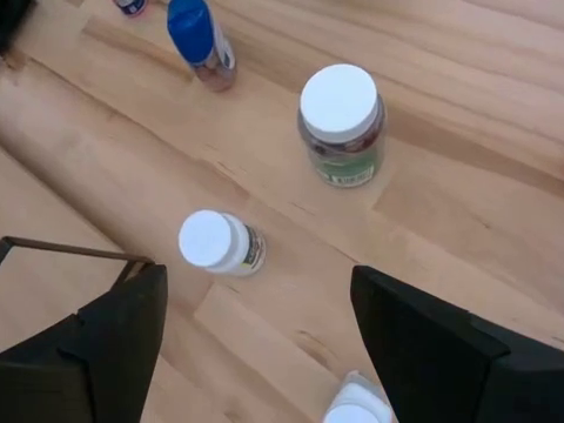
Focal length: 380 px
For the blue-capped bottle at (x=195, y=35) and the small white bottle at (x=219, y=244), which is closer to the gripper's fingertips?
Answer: small white bottle
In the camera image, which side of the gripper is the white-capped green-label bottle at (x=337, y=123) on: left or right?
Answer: right
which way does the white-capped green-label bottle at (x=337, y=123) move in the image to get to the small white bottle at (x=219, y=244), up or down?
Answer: down
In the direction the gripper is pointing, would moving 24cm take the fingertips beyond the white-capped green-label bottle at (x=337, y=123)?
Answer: yes
